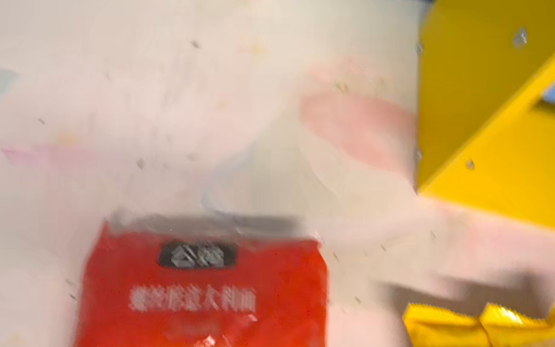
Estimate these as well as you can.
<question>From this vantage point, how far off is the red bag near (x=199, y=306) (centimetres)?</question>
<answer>24.0</answer>
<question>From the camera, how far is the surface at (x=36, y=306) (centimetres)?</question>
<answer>27.3</answer>
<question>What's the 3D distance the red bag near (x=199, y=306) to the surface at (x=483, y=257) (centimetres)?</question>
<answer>24.6</answer>
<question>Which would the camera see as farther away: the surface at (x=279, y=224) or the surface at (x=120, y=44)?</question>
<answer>surface at (x=120, y=44)</answer>
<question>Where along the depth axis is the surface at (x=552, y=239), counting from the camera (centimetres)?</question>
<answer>37.2</answer>
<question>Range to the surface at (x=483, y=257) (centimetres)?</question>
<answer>35.2</answer>
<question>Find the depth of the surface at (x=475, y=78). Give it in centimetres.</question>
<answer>31.0</answer>
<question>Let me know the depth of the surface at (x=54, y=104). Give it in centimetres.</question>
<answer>34.6</answer>
